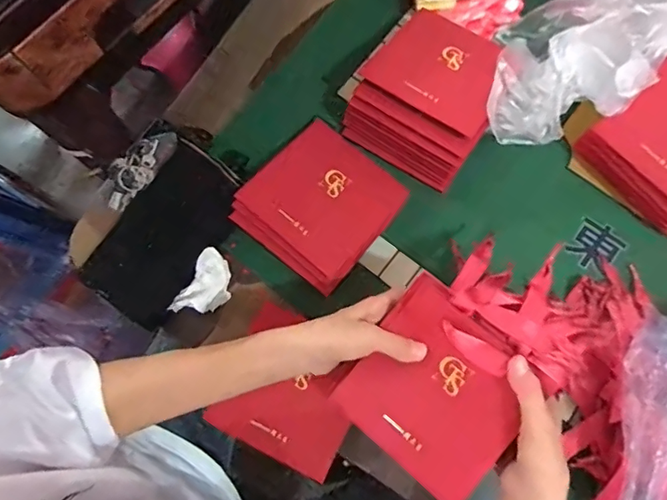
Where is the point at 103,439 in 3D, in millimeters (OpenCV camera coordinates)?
(-196, 161, 423)

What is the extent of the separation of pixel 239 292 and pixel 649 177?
45.7cm

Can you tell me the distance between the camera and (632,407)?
454 millimetres

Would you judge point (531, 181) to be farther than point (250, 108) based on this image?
Yes

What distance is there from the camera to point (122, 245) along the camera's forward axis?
1.873 feet

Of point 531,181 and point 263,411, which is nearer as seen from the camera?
point 263,411

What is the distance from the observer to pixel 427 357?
17.30 inches

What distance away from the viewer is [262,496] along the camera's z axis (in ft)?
1.992

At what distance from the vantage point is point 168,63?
108.7 cm

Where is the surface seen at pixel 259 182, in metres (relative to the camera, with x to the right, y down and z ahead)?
(-0.080, -0.074, 0.540)

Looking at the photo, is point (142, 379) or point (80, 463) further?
point (142, 379)

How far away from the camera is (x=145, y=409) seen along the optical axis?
0.423 metres

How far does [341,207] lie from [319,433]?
0.787 ft

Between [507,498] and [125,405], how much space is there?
1.077 feet

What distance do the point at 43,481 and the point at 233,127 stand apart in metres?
0.398

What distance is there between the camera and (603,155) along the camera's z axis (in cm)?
54.5

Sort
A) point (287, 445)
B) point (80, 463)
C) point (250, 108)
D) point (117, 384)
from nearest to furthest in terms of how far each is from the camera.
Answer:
point (80, 463) < point (117, 384) < point (287, 445) < point (250, 108)

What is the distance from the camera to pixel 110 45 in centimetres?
46.1

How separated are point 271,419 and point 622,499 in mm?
327

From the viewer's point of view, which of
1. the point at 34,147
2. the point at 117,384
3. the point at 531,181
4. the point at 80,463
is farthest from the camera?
the point at 34,147

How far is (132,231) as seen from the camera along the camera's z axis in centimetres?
57.2

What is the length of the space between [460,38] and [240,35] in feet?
0.908

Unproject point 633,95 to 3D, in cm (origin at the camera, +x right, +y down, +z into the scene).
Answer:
(27.8, -14.4, 45.9)
